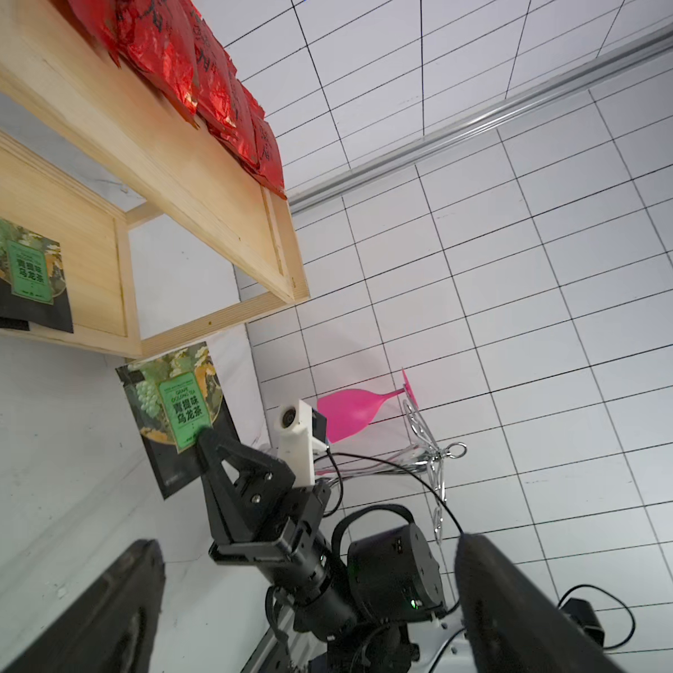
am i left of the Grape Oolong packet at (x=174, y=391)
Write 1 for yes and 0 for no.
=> 0
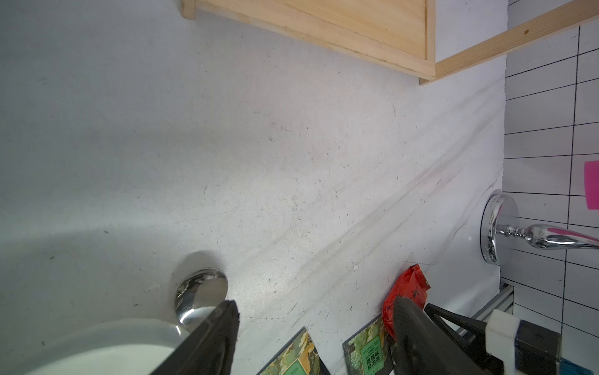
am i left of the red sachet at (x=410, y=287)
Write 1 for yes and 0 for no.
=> 1
